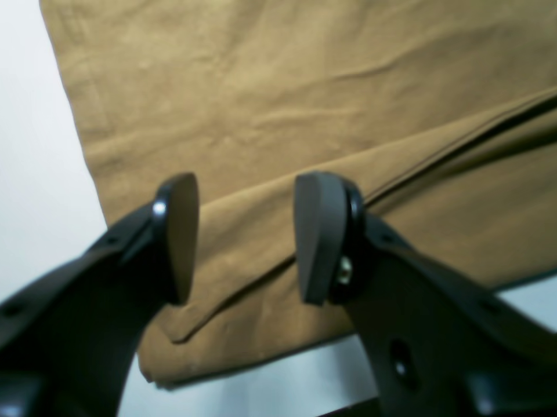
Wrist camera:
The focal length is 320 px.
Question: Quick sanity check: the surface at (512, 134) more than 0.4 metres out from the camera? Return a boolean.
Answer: False

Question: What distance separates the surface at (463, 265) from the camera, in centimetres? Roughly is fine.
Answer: It's 19 centimetres away.

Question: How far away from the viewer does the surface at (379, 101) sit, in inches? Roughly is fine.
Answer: Roughly 8 inches.

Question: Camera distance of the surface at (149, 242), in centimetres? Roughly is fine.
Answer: I'd say 9 centimetres.

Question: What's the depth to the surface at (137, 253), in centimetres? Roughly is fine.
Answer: 8 centimetres.

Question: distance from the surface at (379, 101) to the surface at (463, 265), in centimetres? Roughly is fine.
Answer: My estimate is 11 centimetres.

